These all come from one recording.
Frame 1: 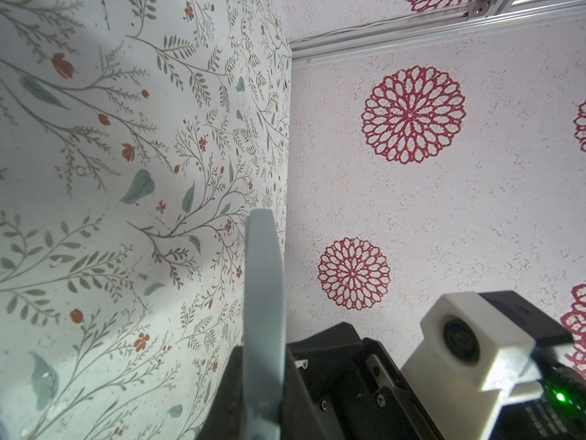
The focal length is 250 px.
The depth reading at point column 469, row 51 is 0.589 m.
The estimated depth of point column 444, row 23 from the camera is 0.579 m.
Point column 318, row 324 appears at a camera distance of 0.673 m.
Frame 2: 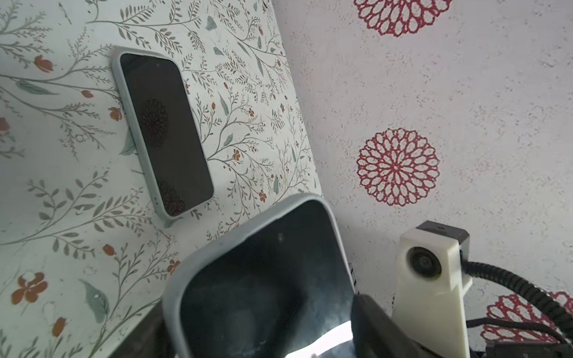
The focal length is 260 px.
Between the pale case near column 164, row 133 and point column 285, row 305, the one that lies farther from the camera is the pale case near column 164, row 133.
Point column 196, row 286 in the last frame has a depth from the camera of 0.077 m.
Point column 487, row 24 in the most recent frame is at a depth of 0.520 m.
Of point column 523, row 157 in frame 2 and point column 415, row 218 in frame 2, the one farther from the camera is point column 415, row 218 in frame 2.
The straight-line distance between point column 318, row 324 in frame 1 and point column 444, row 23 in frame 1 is 0.712 m.
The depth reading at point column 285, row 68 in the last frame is 0.589 m.
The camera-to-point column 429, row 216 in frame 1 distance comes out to 0.612 m.
